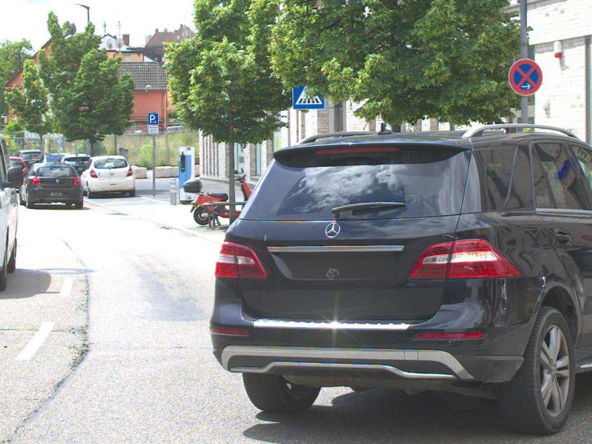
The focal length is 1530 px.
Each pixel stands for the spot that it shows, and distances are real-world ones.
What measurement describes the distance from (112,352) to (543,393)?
5.65 m

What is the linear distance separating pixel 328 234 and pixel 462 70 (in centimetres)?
1011

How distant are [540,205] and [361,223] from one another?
108 cm

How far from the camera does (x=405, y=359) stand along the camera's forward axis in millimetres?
8163

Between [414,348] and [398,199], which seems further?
[398,199]

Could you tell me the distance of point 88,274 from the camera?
21.2 m

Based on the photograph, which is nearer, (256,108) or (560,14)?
(560,14)

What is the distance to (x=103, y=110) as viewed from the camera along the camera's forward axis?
60.1 metres

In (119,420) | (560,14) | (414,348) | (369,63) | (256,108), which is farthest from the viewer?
(256,108)

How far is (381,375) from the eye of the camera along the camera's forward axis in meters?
7.97

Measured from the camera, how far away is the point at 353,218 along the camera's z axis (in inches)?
321

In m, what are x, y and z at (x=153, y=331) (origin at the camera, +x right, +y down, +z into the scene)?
(-1.34, 1.03, 14.35)

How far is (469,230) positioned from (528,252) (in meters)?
0.44

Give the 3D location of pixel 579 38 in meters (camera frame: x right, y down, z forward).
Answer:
(5.43, -3.49, 29.28)

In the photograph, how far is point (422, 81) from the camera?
706 inches

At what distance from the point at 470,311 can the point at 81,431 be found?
2.59 m

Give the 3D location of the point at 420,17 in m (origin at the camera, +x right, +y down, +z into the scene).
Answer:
(1.52, -2.48, 18.57)

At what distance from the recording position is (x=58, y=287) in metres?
18.9

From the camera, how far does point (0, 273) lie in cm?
1769

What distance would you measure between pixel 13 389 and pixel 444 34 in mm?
8298

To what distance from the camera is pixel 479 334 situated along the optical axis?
7815 millimetres

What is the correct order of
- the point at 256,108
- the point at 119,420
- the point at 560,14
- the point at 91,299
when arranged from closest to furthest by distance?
the point at 119,420
the point at 91,299
the point at 560,14
the point at 256,108

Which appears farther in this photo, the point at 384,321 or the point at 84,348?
the point at 84,348
